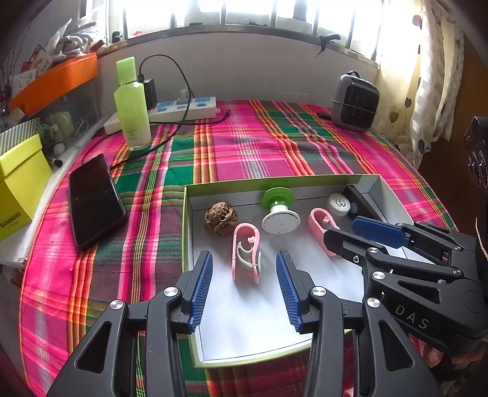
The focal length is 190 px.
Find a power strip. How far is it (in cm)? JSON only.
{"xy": [203, 109], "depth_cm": 32.8}
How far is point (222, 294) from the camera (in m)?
0.14
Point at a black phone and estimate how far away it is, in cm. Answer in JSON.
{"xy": [95, 198], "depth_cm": 18.0}
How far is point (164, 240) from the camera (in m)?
0.17
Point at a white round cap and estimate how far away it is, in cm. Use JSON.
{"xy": [339, 204], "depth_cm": 18.2}
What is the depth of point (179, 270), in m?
0.15
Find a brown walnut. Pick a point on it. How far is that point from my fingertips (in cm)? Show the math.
Where the fingertips would meet: at (243, 256), depth ≈ 13.1 cm
Brown walnut: at (219, 220), depth ≈ 15.4 cm
Ahead = object depth - fingertip depth = 15.4 - 13.1 = 2.3 cm
Right of the fingertips ≈ -2.0 cm
Down from the fingertips ≈ -2.4 cm
Distance = √(ahead² + right² + down²) = √(2.3² + (-2.0)² + (-2.4)²) = 3.9 cm
